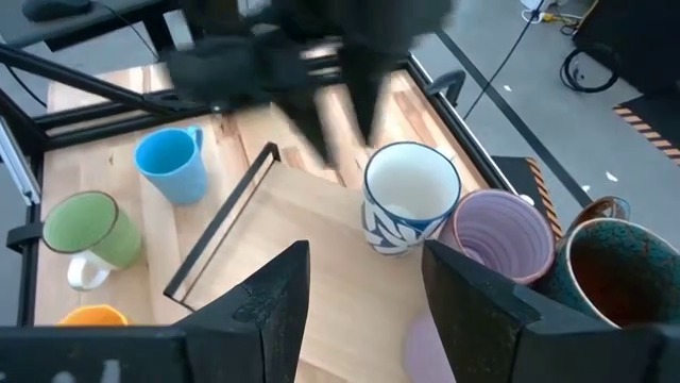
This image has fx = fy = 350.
Q1. distance left right from fingers to the dark mug at (611, 261)?
A1. right: 23.8 centimeters

Q2. Distance between end-effector fingertips and the white mug at (406, 199)?
A2. about 19.6 centimeters

Q3. Determine how far the end effector tips are from the lilac mug at (499, 234).
A3. about 27.4 centimeters

